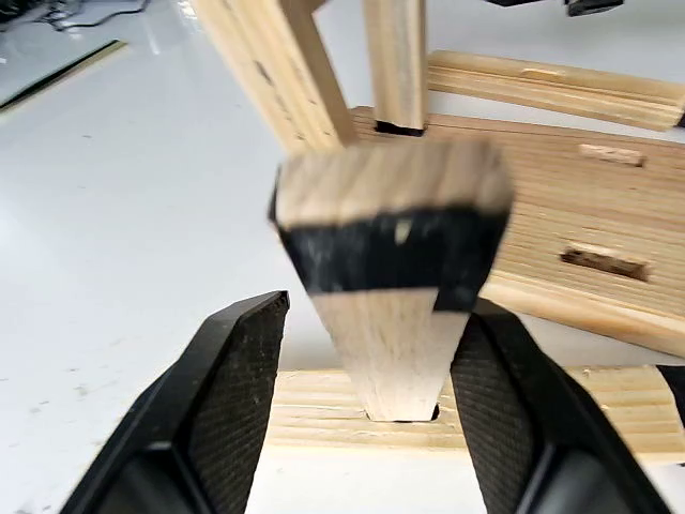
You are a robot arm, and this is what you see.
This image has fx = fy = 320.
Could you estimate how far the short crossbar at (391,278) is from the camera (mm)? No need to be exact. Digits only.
53

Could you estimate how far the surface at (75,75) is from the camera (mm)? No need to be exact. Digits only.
472

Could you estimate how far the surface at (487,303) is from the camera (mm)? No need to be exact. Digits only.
79

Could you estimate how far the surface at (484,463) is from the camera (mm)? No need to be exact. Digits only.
71

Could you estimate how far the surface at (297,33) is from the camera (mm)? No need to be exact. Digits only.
108

